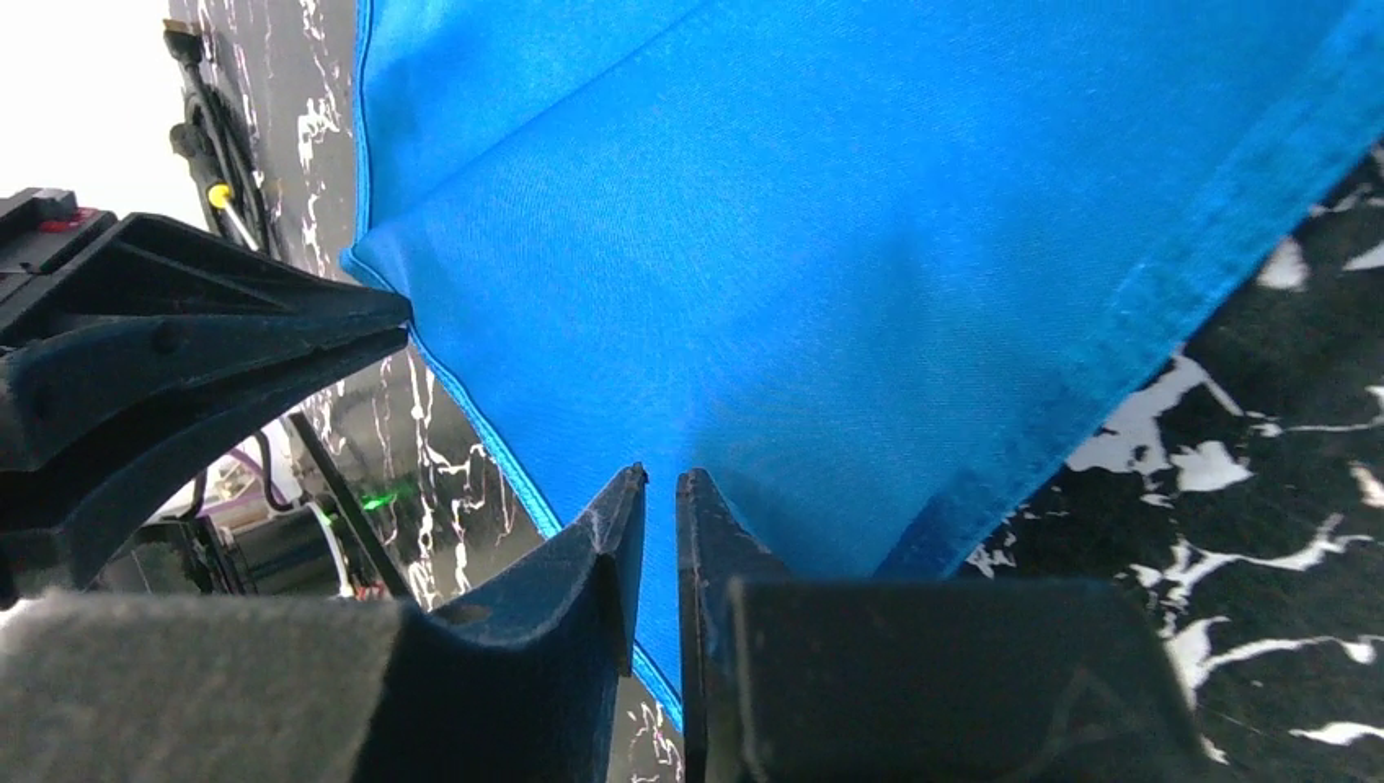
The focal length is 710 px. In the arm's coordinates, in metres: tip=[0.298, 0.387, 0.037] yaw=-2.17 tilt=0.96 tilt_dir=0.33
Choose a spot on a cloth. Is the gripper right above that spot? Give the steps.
Cloth: at (800, 243)
Spot straight below the gripper: (703, 463)
Error right in the image ≈ 0.025 m
Error up in the image ≈ 0.051 m
Image right, in the arm's axes = (cos(yaw), sin(yaw)) = (cos(-2.17), sin(-2.17)) = (-0.564, -0.826)
Image up, in the arm's axes = (-sin(yaw), cos(yaw)) = (0.826, -0.564)
Move = error right × image right + error up × image up = 0.025 × (-0.564, -0.826) + 0.051 × (0.826, -0.564) = (0.028, -0.049) m
New position = tip + move = (0.298, 0.387) + (0.028, -0.049) = (0.326, 0.338) m
Length of the move = √(0.028² + (-0.049)²) = 0.056 m
Lined up (within 0.02 m)? 0.056 ≥ 0.02, so no
